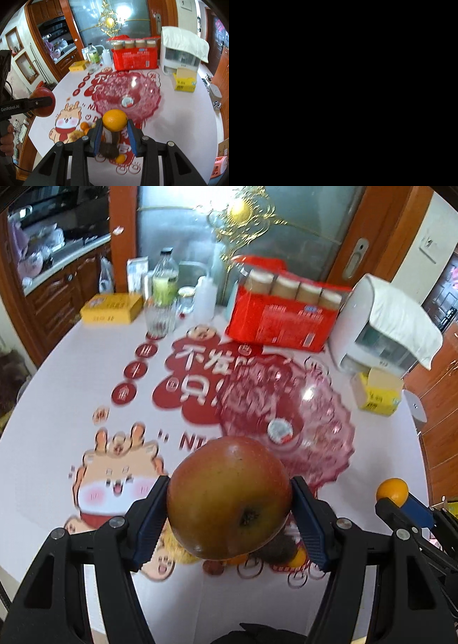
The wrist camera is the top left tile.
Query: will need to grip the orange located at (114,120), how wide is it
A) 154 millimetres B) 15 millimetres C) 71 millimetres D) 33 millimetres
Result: D
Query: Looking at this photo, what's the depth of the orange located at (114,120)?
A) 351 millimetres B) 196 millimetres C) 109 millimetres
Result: C
